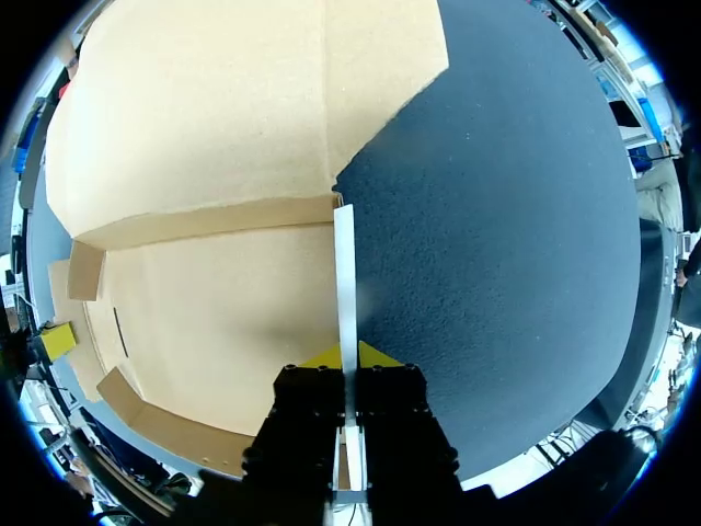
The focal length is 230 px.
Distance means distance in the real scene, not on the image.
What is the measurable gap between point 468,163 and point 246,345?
15.5 cm

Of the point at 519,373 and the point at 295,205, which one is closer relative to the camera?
the point at 295,205

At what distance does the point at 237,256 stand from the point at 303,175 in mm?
51

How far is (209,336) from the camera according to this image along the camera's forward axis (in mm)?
105

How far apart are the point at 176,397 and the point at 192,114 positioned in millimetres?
194

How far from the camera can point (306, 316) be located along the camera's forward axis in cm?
10.5

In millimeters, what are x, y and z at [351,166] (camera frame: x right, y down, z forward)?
(-1, -48, 107)

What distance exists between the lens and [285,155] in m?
0.10

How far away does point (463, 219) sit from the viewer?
110mm

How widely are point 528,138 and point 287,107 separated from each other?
0.16 m

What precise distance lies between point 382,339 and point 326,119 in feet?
0.39

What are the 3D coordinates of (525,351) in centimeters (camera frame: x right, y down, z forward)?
(11.9, 6.1, 11.9)

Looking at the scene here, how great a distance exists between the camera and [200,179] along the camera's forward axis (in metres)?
0.10

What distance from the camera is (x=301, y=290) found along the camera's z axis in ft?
0.34

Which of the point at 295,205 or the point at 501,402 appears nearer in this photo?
the point at 295,205

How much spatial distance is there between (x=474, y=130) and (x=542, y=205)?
6.8 centimetres

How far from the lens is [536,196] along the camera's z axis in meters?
0.11

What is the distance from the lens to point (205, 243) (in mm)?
102

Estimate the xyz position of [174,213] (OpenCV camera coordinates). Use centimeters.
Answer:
(-9.9, -2.8, 9.7)

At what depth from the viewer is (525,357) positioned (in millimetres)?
119
